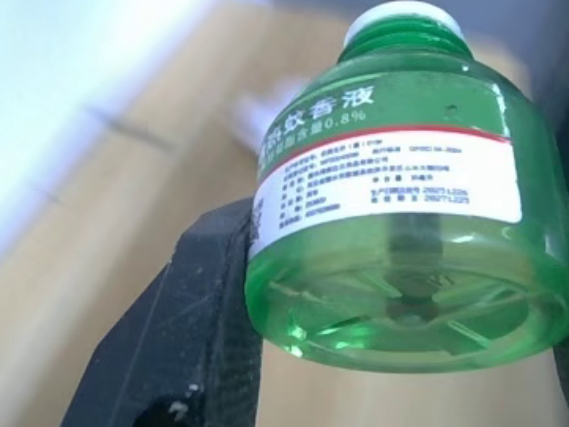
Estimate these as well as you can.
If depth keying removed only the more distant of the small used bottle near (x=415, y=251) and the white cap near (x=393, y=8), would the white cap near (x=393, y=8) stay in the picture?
No

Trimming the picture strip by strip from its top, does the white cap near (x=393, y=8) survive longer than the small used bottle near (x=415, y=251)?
No

